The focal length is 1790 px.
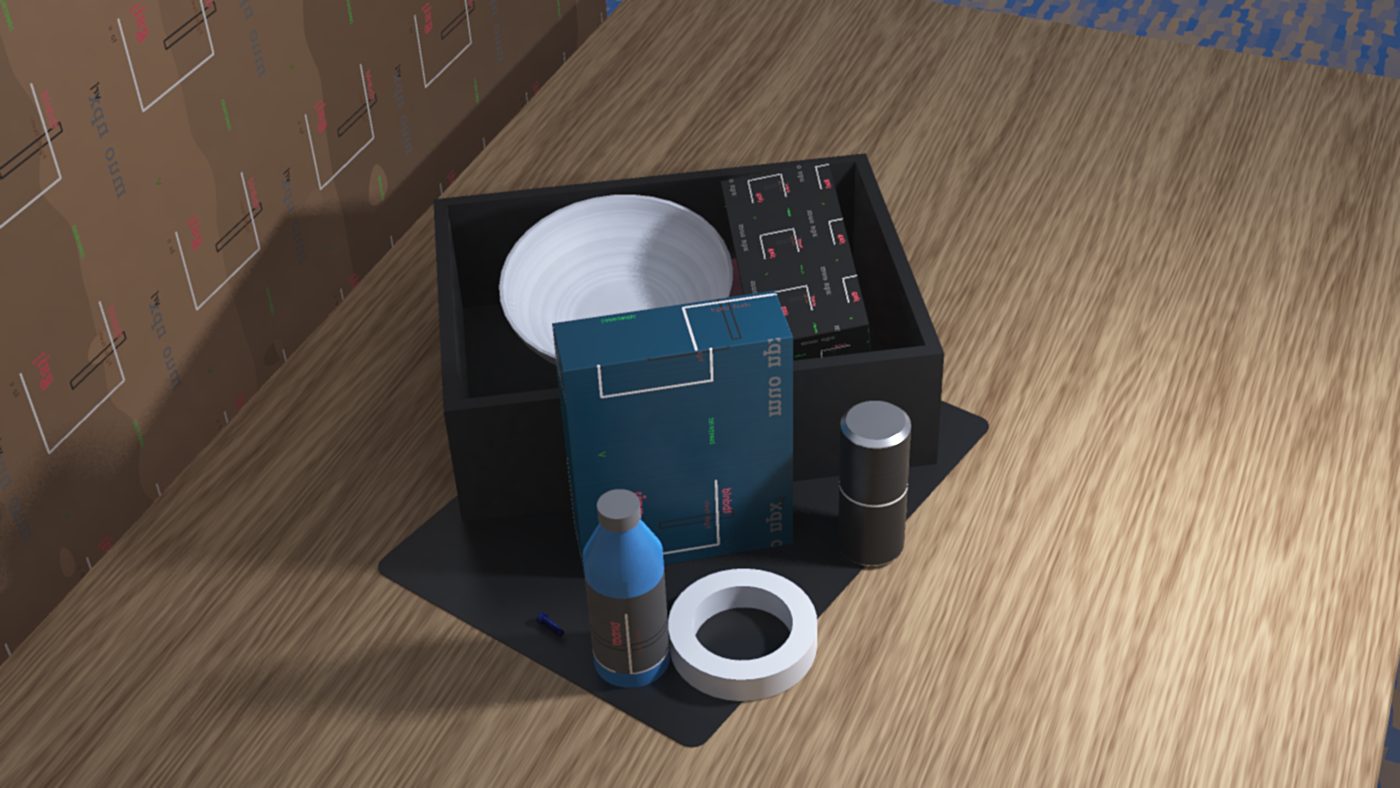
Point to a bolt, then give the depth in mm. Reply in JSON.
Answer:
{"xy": [549, 624], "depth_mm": 1379}

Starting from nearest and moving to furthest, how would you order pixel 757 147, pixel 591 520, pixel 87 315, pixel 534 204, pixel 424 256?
pixel 591 520 → pixel 87 315 → pixel 534 204 → pixel 424 256 → pixel 757 147

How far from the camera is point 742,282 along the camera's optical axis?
4.835 feet

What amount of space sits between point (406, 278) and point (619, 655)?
572mm

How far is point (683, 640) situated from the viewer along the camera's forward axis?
4.392 feet

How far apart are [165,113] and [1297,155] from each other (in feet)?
3.678

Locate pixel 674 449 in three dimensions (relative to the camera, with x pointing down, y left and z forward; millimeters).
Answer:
(42, 19, 1356)

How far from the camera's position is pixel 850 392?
1448mm

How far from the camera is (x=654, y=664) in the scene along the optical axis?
1.330m

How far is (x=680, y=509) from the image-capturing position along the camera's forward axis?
55.00 inches

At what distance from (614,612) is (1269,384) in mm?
655

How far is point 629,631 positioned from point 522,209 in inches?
19.36

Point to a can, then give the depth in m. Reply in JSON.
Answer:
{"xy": [873, 482], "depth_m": 1.360}

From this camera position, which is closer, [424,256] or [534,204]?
[534,204]

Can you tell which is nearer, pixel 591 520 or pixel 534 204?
pixel 591 520

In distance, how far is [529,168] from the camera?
188.5 centimetres

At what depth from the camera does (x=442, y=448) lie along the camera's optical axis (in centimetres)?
155.1

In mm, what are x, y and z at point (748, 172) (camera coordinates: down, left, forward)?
(-203, -44, 1645)

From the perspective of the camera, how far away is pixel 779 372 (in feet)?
4.356
